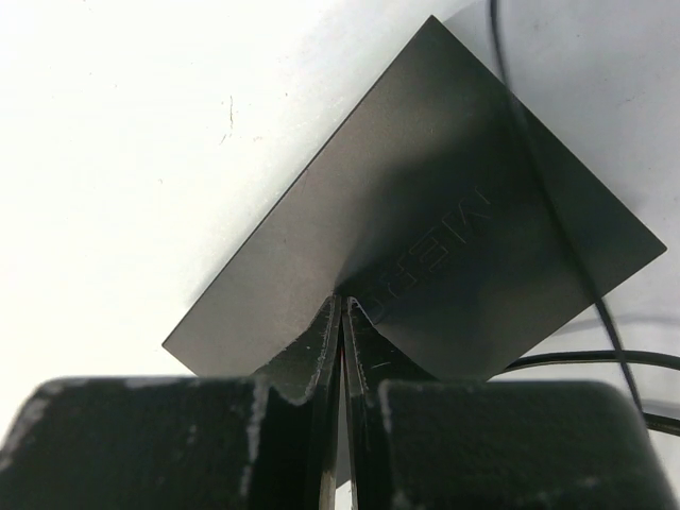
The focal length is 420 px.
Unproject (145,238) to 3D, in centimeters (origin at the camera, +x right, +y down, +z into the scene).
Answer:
(-8.9, -0.9, 18.4)

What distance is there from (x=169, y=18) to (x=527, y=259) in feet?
0.498

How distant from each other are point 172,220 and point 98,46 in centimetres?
7.2

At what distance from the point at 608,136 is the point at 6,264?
269 mm

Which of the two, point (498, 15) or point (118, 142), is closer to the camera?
point (498, 15)

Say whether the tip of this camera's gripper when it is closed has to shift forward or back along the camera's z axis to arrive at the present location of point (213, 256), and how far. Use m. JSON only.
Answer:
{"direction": "forward", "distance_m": 0.031}

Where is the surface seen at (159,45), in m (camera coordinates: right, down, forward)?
(-0.069, -0.080, 0.154)

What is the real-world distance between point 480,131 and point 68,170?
17.1 cm

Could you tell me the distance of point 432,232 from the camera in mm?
135

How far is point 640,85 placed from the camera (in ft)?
0.433

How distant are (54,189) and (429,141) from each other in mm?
166

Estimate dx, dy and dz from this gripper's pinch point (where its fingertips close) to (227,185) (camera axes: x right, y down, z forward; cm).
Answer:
(-4.6, -4.6, 1.9)

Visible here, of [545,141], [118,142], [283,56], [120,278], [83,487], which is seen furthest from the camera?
[120,278]

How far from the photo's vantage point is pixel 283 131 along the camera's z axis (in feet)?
0.514

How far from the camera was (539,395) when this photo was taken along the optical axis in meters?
0.033

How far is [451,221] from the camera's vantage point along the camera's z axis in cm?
13.3

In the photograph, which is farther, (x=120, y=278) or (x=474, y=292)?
(x=120, y=278)

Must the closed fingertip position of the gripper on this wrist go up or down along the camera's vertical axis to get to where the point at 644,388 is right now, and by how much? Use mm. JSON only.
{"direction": "down", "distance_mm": 35}

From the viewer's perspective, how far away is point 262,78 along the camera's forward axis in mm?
151

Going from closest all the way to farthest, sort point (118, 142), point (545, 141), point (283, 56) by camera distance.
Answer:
1. point (545, 141)
2. point (283, 56)
3. point (118, 142)

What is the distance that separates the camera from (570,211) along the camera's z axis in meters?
0.125

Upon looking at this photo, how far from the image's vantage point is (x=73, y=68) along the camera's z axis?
0.537ft

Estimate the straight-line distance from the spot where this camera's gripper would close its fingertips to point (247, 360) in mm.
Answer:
47

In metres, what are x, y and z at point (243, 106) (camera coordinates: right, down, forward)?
(-0.038, -0.057, 0.156)

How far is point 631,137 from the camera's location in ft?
0.450

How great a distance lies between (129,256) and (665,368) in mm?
229

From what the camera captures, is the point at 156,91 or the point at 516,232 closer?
the point at 516,232
